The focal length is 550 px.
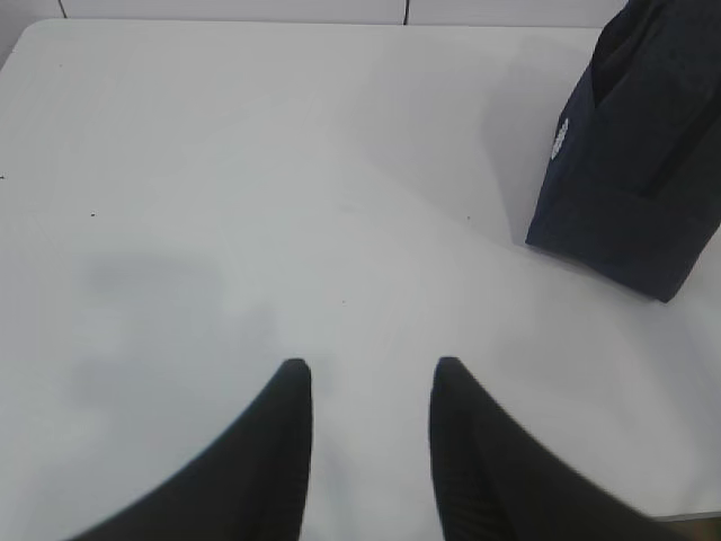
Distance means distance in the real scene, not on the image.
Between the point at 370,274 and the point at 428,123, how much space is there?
0.21m

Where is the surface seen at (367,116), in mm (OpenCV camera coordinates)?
(8, -144, 587)

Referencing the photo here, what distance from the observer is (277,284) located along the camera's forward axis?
1.472 ft

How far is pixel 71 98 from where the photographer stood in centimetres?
56.8

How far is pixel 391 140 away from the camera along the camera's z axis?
0.57 meters

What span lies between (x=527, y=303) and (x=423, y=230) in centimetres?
11.0

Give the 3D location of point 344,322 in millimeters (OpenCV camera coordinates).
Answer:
(-13, 55, 431)

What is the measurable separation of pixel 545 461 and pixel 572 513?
14mm

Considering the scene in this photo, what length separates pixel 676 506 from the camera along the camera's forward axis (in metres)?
0.36

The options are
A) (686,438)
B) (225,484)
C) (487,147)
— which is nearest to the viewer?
(225,484)

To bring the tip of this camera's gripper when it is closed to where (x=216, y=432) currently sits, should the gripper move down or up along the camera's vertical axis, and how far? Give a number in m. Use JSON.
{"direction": "down", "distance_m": 0.088}

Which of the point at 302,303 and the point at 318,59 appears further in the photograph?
the point at 318,59

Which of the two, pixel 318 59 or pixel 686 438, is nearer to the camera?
pixel 686 438

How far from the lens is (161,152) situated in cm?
52.9

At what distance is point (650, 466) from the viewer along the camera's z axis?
14.89 inches

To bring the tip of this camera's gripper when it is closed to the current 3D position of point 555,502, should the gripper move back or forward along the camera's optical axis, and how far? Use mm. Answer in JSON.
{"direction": "back", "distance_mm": 51}

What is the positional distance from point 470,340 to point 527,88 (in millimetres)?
346

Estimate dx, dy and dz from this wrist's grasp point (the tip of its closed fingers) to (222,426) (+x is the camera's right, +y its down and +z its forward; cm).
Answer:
(-9.5, 8.5, 25.3)

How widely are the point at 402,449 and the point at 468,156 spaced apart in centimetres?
30.6

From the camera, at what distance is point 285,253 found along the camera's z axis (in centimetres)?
46.9

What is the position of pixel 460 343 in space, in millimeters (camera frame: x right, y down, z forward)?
(77, 70, 427)

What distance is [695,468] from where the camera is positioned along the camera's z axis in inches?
14.92

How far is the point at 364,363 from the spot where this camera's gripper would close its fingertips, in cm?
29.4

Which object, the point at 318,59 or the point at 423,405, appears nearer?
the point at 423,405

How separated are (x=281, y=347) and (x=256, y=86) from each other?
0.32 meters

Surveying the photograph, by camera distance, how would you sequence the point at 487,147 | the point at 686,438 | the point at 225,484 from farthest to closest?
the point at 487,147 > the point at 686,438 > the point at 225,484

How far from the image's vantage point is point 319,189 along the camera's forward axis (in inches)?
20.36
